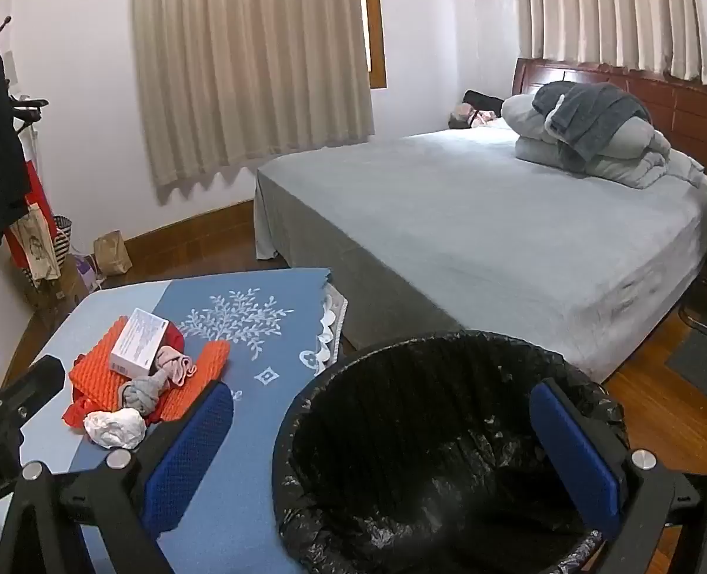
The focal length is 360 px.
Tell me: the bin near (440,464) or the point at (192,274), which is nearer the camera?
The bin near (440,464).

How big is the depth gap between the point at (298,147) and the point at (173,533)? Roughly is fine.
2.0 m.

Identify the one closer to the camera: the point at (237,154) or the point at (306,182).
The point at (306,182).

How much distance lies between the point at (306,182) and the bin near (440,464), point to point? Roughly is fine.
1.2 m.

